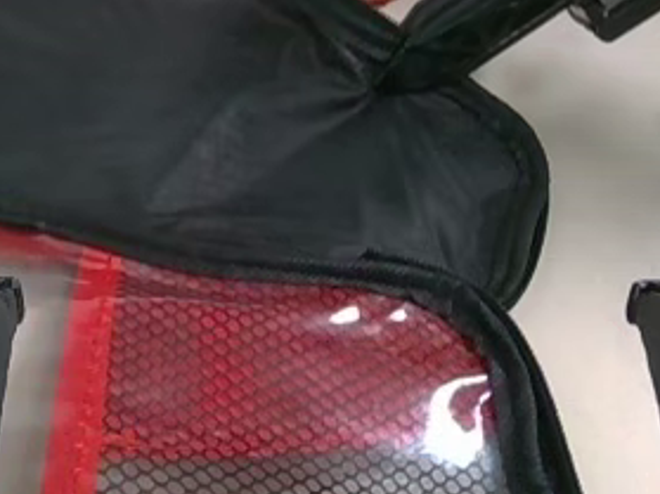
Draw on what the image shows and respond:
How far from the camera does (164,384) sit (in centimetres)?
23.2

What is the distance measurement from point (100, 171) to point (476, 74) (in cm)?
16.0

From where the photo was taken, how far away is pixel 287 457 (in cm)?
22.0

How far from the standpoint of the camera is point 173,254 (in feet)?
0.863

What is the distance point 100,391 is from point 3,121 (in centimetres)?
12.6

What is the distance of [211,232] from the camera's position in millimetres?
278

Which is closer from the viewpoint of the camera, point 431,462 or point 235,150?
point 431,462

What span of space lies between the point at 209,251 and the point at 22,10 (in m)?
0.134

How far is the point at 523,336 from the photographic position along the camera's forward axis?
25.6 centimetres

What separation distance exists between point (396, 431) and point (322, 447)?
0.020 metres

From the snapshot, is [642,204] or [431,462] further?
[642,204]

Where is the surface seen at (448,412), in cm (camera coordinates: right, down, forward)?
(2.9, 4.2, 24.0)

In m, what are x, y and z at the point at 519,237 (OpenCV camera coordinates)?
(0.059, -0.003, 0.300)

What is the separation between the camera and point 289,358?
246mm

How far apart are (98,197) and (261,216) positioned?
5.2cm

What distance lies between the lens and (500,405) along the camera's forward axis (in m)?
0.244

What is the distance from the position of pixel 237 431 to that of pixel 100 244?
0.243ft

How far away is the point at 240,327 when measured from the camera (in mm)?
251

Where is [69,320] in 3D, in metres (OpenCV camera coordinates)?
(-0.070, 0.020, 0.247)

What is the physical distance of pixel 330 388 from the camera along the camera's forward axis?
24.0 centimetres
